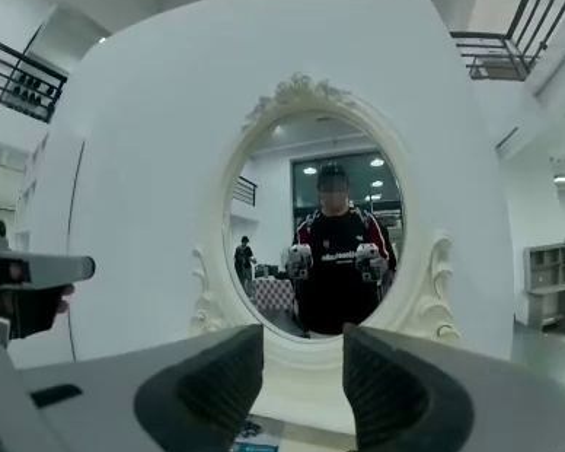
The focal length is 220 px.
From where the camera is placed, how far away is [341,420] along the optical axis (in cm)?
30.6

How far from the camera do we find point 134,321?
0.685 metres

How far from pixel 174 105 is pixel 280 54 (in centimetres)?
41.5

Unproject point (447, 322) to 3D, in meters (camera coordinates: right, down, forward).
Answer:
(0.315, 0.191, 0.338)

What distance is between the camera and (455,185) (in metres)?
0.382

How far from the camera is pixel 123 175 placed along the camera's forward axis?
778 millimetres

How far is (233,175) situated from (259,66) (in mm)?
353

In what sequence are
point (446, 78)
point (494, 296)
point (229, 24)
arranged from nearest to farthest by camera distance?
point (494, 296), point (446, 78), point (229, 24)

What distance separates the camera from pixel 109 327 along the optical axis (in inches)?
29.82

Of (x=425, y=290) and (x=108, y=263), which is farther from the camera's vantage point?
(x=108, y=263)

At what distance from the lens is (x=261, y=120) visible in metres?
0.545

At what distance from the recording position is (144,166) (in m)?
0.716

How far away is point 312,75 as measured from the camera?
51.6cm

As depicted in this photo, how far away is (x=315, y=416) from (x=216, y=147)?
674mm

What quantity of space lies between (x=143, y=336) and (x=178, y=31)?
134.8 centimetres

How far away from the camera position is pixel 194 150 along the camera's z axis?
624 mm

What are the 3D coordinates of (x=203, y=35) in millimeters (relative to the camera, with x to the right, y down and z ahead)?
(-349, -792, 726)

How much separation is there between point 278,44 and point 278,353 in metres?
0.866

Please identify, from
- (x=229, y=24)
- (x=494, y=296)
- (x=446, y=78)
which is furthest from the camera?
(x=229, y=24)

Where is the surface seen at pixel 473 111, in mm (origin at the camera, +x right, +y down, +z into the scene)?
(455, -275, 377)

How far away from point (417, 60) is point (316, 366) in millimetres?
791

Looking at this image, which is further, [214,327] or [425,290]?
[214,327]

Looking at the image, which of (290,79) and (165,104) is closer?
(290,79)
